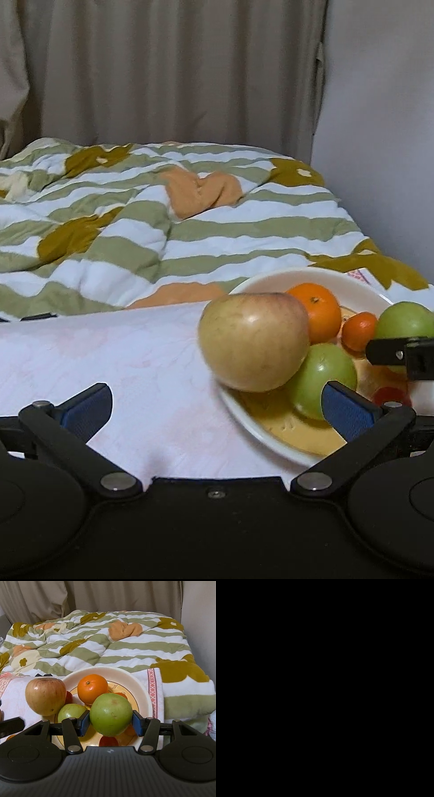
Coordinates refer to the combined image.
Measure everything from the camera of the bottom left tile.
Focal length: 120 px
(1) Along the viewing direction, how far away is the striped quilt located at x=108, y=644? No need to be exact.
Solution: Roughly 68 cm from the viewpoint.
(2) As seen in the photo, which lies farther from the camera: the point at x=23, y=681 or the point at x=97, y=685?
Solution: The point at x=23, y=681, it's more distant.
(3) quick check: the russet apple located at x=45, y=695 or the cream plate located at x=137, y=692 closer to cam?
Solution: The russet apple is nearer the lens.
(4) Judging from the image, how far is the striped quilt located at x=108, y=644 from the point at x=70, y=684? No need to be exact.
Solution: My estimate is 50 cm.
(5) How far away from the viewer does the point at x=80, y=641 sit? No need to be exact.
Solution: Maybe 72 cm.
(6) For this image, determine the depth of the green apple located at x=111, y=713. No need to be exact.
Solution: The green apple located at x=111, y=713 sits about 11 cm away.
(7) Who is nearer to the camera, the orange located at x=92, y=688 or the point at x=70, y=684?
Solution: Looks like the orange located at x=92, y=688.
